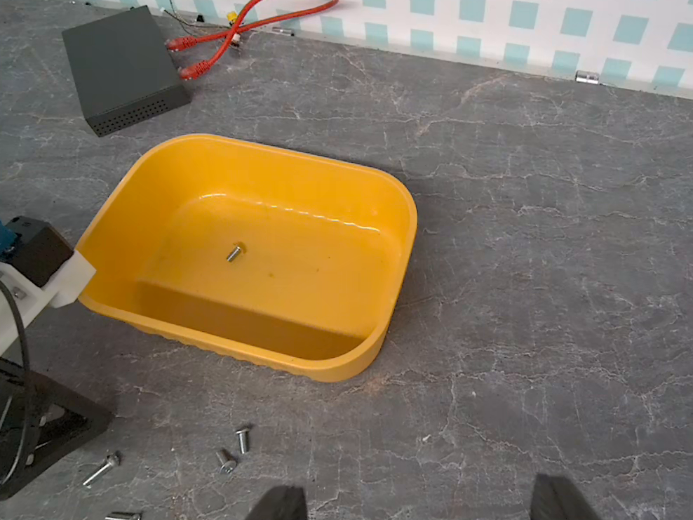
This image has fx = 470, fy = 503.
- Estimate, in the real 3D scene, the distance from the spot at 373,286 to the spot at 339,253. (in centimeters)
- approx. 4.6 cm
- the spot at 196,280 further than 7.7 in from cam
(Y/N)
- Y
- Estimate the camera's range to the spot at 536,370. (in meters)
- approx. 0.356 m
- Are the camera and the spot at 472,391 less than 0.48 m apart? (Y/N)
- Y
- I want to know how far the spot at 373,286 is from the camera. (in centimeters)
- approx. 41.1 cm
